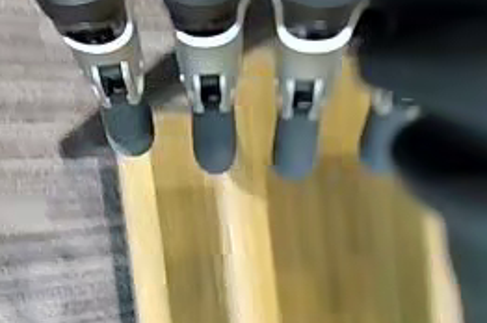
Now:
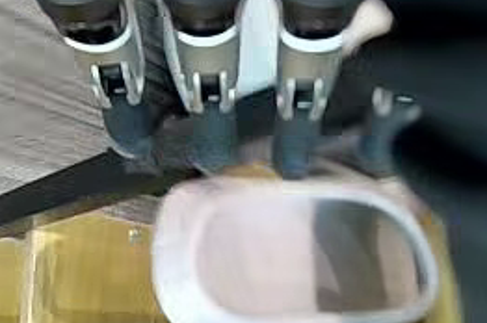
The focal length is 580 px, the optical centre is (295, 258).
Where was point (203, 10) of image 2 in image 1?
on the gripper
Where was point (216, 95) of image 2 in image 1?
on the gripper
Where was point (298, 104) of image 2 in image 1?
on the gripper
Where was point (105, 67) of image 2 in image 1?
on the gripper
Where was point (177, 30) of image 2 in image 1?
on the gripper
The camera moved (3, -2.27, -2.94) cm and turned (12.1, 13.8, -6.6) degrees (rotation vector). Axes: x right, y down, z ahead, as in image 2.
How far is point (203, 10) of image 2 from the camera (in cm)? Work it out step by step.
Match in image 1: it moves with the camera, so can't triangulate
Depth by eye ≈ 10.3 cm
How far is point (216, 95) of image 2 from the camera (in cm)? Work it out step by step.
Match in image 1: it moves with the camera, so can't triangulate
Depth by eye ≈ 12.7 cm
